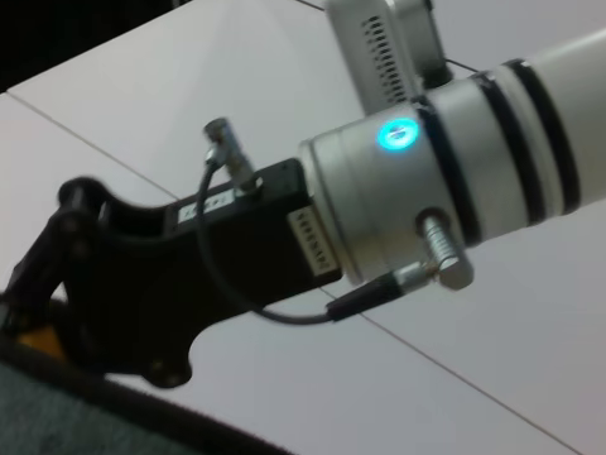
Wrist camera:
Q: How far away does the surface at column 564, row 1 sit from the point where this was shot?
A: The camera is 69.2 cm from the surface at column 564, row 1.
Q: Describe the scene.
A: A silver and white robot arm with black bands reaches in from the right, ending in a black gripper on the left. A dark cable links the gripper to the arm, and a small round indicator glows blue. Behind it are plain white panels with thin dark seams, and a grey textured surface shows at the bottom left.
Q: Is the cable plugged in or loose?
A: The cable is plugged in.
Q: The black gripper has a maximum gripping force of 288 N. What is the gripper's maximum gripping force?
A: The gripper's maximum gripping force is 288 N.
